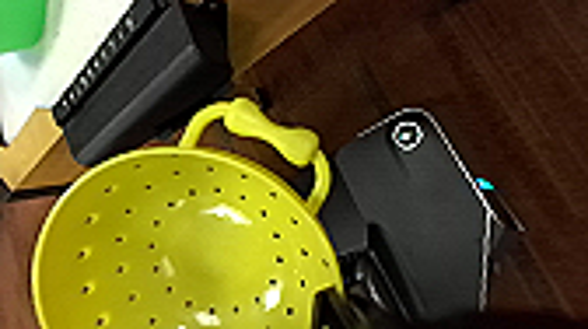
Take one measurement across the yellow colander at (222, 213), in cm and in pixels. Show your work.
True size ≈ 14.1 cm
Edge pixels: (50, 213), (316, 213)
Size in the image = 316 - 50 = 266 px
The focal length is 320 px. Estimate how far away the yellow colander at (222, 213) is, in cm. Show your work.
Depth = focal length × true size / size in the image = 320 × 14.1 / 266 = 17.0 cm
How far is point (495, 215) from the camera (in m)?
0.548
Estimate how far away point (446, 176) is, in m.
0.587
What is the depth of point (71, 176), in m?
0.497
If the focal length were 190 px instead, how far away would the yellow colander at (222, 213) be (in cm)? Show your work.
Depth = focal length × true size / size in the image = 190 × 14.1 / 266 = 10.1 cm
